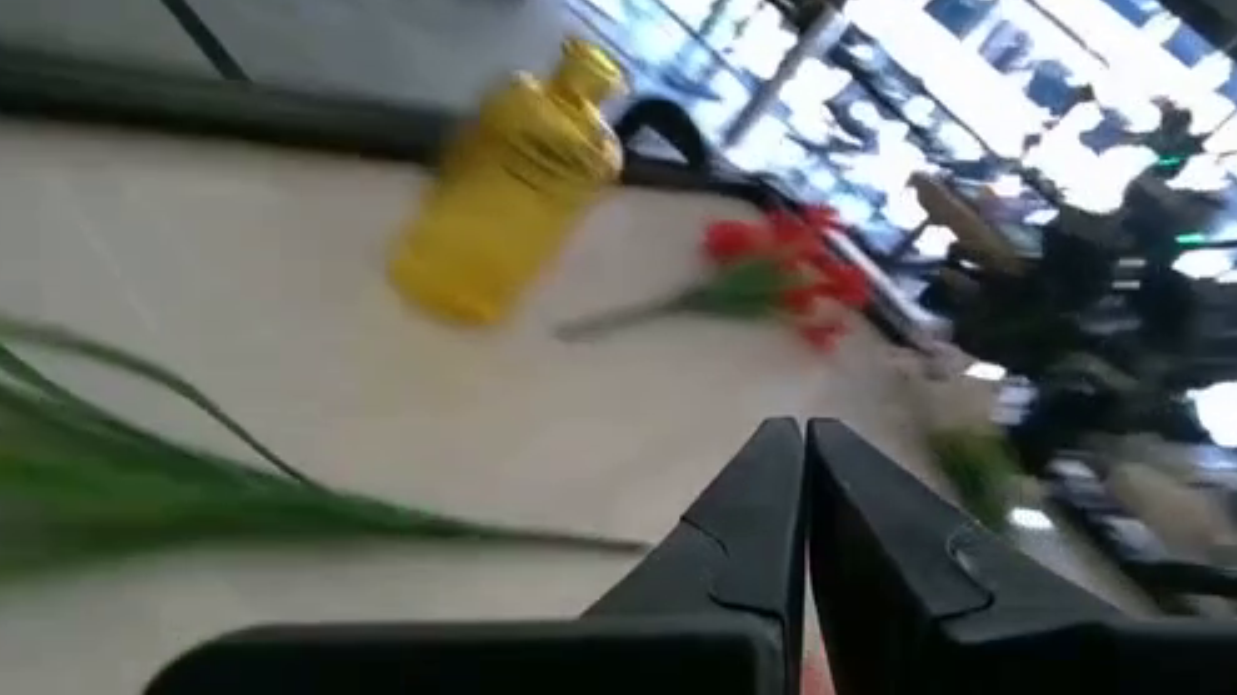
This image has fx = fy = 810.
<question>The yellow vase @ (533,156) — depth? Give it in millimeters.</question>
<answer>Estimated at 333 millimeters.</answer>
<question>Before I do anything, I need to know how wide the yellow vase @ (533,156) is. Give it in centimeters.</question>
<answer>roughly 6 centimeters</answer>
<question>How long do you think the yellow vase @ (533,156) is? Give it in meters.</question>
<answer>I'd guess 0.13 meters.</answer>
